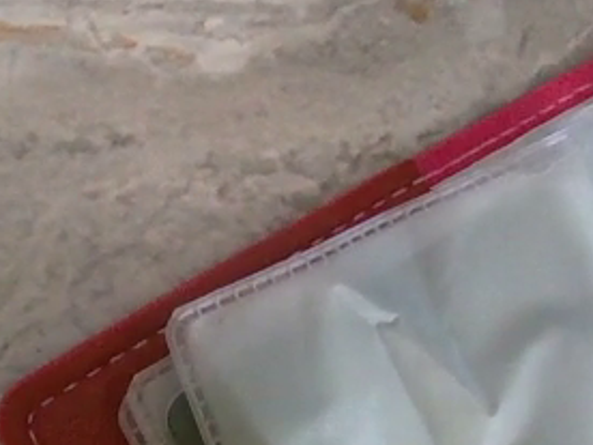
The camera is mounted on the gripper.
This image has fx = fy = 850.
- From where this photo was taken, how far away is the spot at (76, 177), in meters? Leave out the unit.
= 0.092
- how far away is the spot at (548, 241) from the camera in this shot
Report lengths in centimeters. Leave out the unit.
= 11.0
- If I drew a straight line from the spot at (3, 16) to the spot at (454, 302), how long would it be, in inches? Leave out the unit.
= 2.4
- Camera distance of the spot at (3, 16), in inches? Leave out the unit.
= 3.5
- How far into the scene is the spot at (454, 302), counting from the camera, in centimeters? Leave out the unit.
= 10.5
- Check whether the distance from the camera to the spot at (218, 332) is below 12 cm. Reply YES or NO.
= YES
